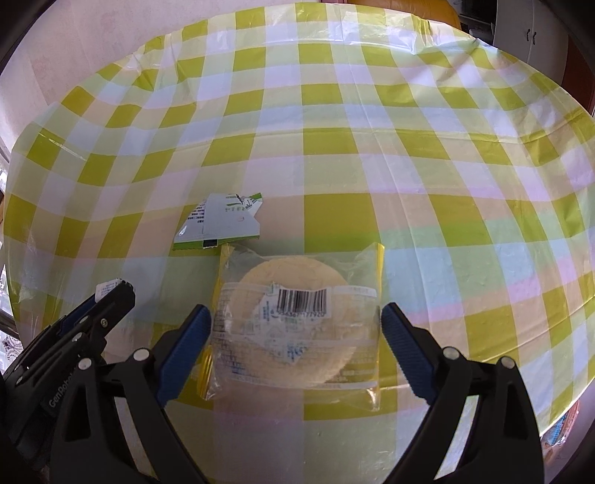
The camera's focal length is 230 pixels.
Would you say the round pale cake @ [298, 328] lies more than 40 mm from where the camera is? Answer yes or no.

Yes

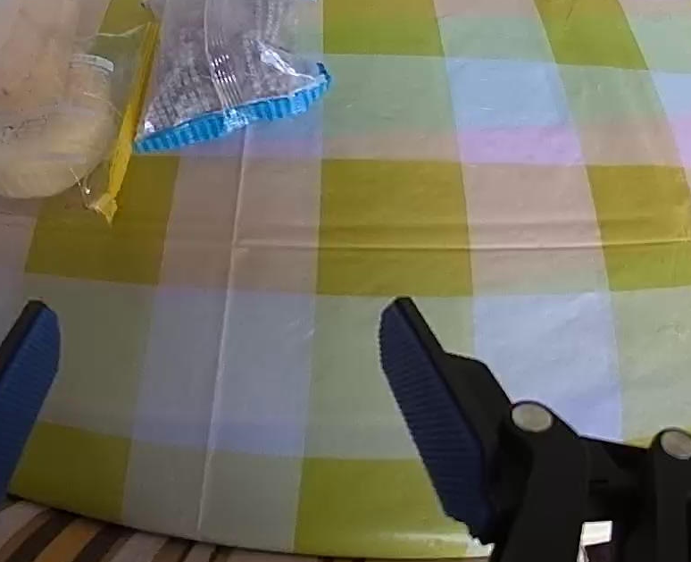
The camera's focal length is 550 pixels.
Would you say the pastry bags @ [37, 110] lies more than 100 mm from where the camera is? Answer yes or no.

Yes

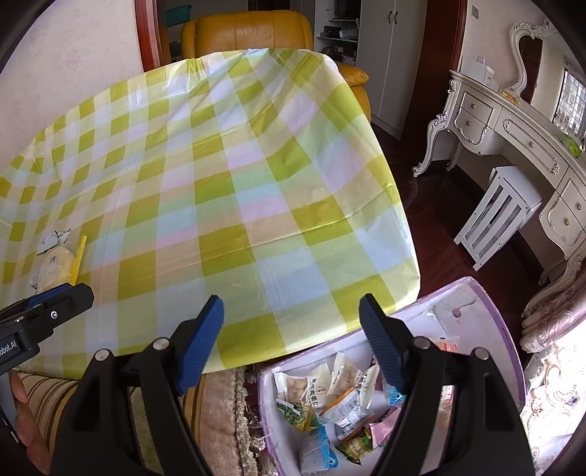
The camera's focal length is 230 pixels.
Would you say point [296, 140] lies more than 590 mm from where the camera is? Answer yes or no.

No

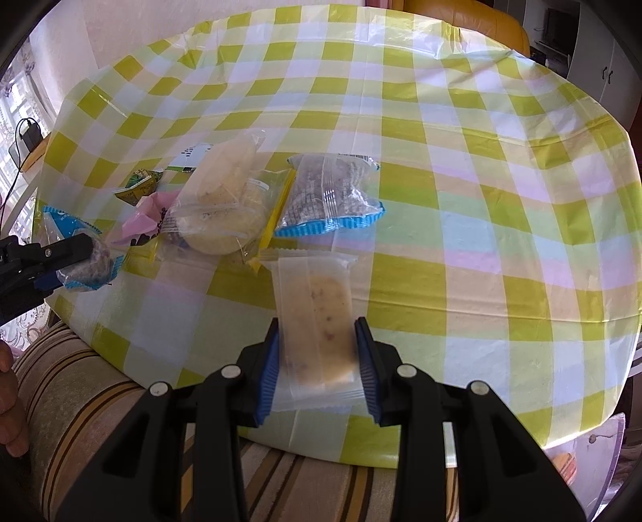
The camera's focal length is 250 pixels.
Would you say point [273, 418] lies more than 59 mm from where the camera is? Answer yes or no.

Yes

